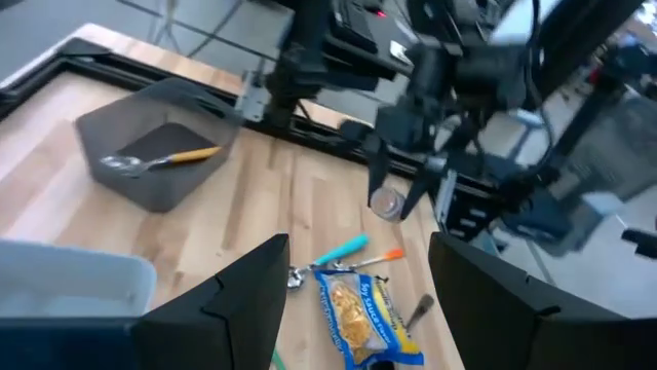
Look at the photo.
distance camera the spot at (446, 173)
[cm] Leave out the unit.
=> 39.4
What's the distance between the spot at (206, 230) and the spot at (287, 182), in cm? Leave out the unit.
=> 17.6
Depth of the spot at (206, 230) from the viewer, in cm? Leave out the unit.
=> 45.9
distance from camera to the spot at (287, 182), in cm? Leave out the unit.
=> 58.9
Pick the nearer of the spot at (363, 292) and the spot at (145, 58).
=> spot at (363, 292)
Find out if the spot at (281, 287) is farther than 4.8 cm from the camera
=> yes
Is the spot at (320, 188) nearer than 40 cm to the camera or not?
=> no
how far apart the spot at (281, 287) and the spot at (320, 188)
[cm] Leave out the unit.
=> 52.2
